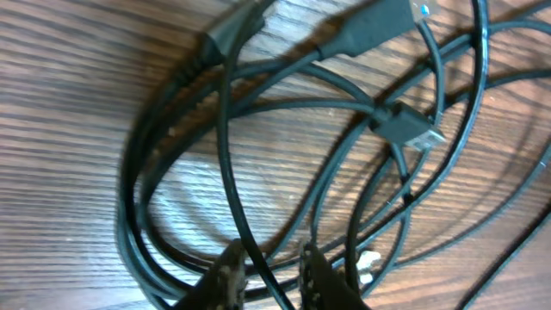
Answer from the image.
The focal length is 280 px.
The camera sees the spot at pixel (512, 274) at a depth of eight inches.
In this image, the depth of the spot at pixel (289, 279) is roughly six inches.
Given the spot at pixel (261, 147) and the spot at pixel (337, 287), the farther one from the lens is the spot at pixel (261, 147).
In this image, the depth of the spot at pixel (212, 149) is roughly four inches.
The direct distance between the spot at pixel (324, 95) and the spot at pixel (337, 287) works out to three inches.
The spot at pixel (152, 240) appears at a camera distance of five inches.
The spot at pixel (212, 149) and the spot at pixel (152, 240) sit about two inches from each other.
